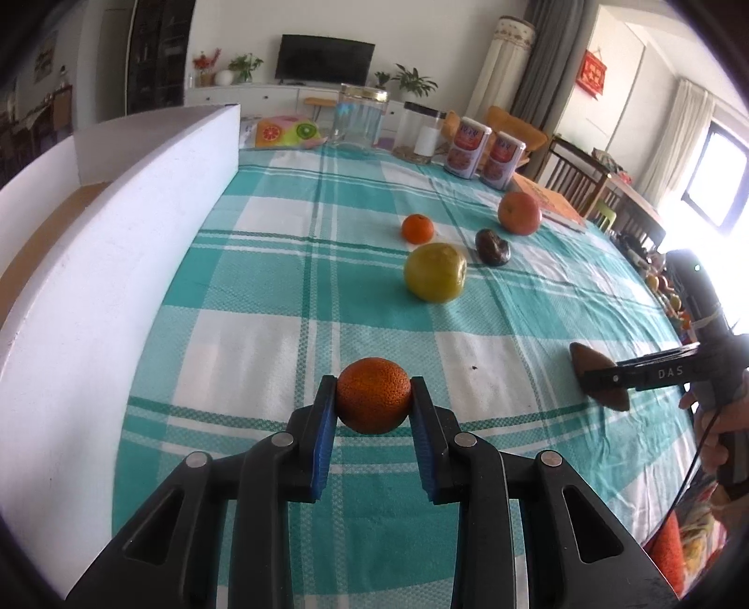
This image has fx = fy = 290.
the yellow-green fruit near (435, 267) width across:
0.048 m
